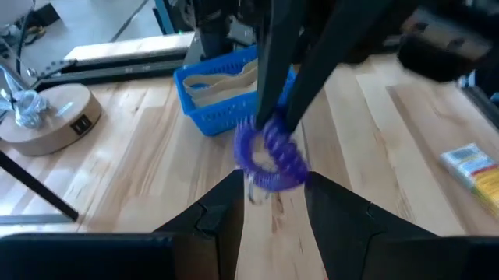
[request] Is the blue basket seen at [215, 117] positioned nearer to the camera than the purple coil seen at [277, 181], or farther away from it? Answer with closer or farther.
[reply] farther
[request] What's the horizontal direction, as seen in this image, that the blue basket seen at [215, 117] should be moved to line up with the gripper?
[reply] right
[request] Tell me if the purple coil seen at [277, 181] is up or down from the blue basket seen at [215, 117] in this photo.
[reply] down
